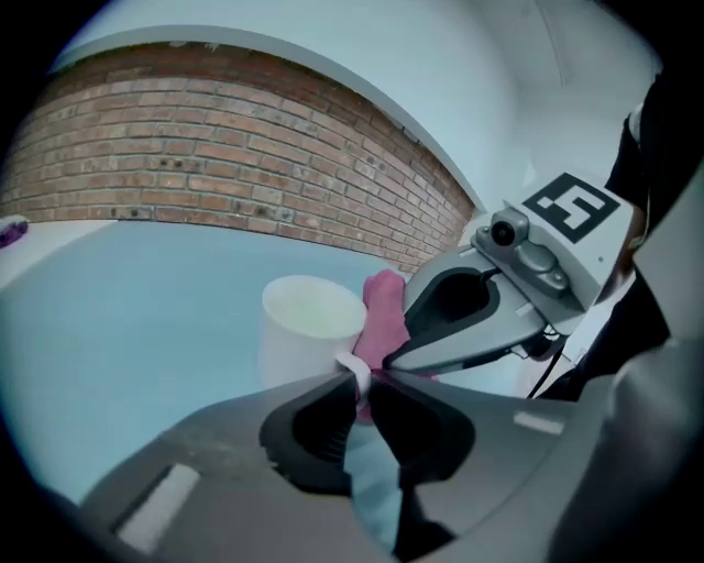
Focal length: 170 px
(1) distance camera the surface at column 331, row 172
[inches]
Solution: 23.0 in.
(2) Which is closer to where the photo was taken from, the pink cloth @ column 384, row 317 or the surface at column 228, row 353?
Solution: The pink cloth @ column 384, row 317.
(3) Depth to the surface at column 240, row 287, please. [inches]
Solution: 10.0 in.
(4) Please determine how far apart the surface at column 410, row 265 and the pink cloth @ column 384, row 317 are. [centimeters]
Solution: 108.8 cm.
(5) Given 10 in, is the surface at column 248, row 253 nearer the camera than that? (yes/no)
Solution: No.
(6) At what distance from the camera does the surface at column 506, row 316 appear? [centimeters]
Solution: 7.4 cm.
